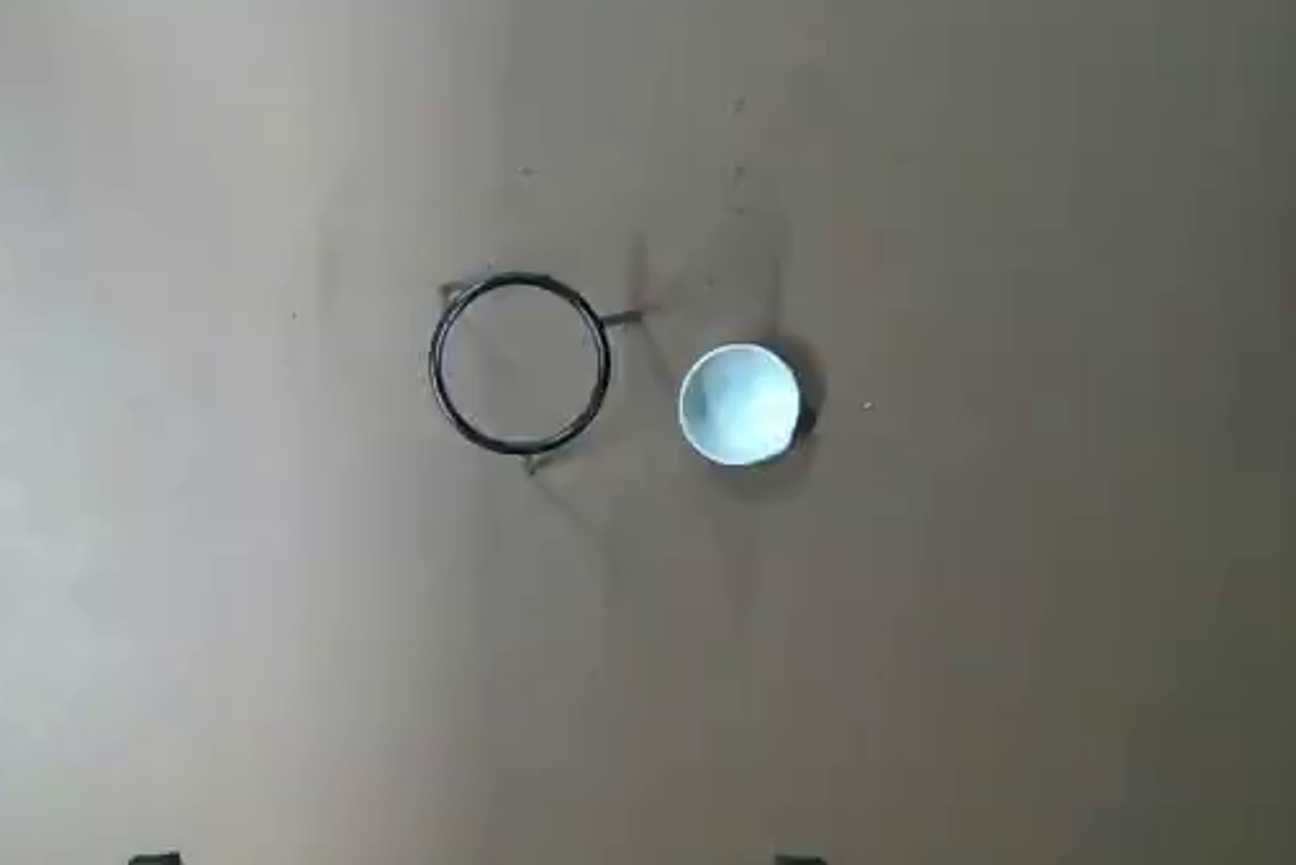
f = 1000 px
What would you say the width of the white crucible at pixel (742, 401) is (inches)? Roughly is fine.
3 inches or so.
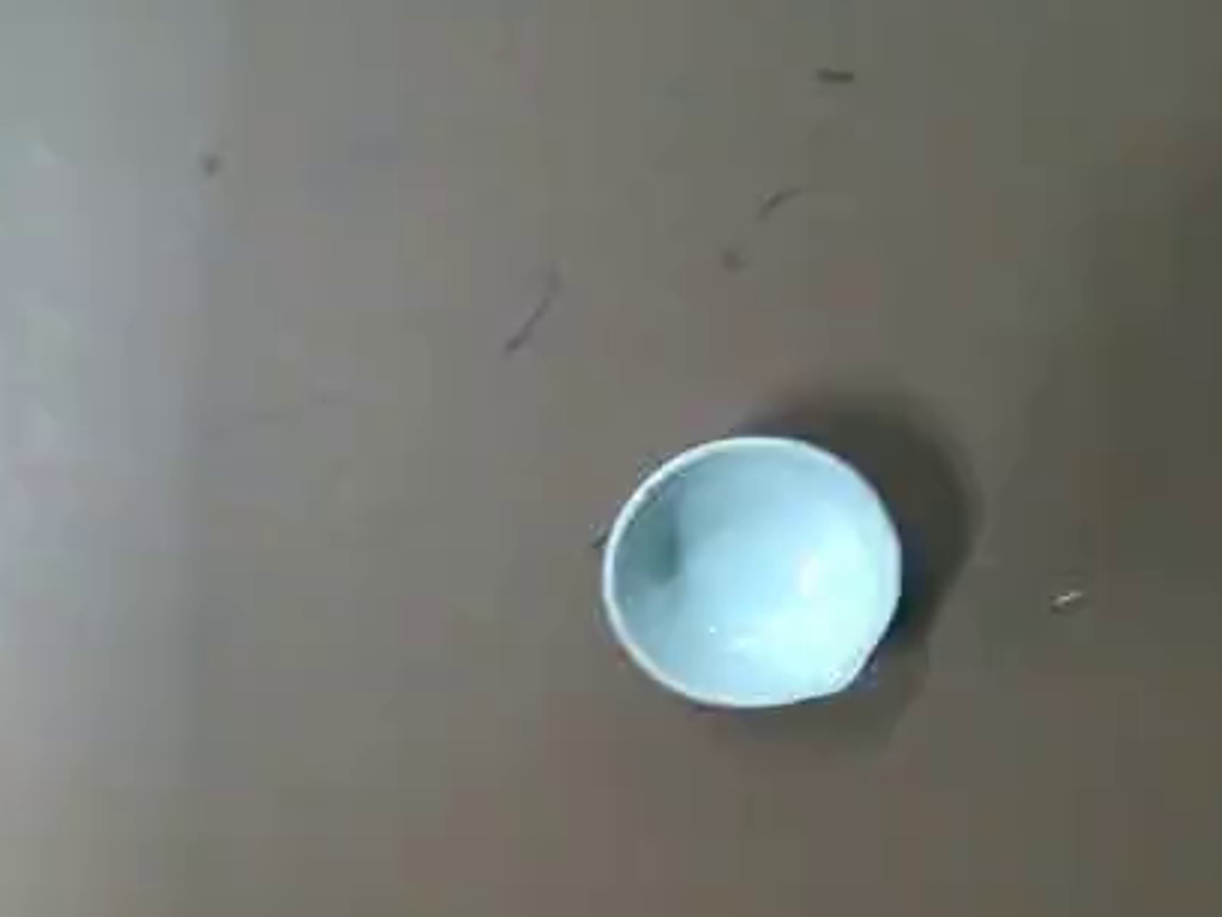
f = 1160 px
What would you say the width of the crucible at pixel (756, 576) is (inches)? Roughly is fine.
3 inches or so.
